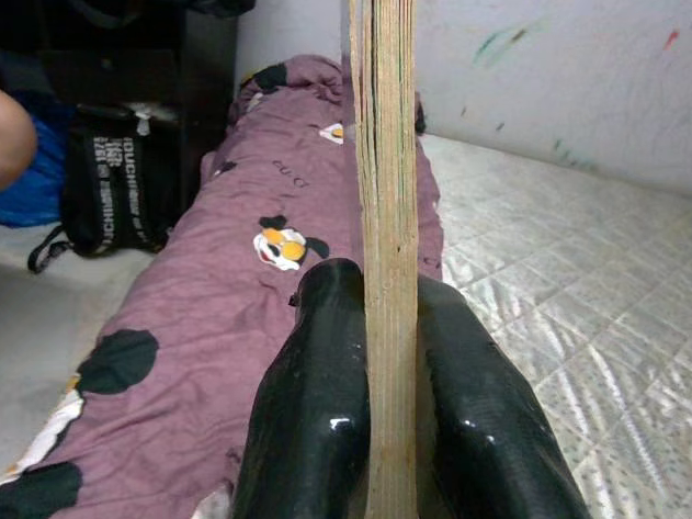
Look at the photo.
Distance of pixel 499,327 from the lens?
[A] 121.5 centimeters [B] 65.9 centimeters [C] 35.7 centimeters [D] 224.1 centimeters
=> B
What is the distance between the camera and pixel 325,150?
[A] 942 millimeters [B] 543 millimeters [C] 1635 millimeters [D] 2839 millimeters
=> A
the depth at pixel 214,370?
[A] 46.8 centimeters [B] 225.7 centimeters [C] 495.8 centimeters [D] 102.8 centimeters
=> A
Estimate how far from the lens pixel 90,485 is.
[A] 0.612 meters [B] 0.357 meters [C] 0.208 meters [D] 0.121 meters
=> B
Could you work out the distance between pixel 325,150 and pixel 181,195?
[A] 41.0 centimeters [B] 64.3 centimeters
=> A
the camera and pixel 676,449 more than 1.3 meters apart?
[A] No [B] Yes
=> A
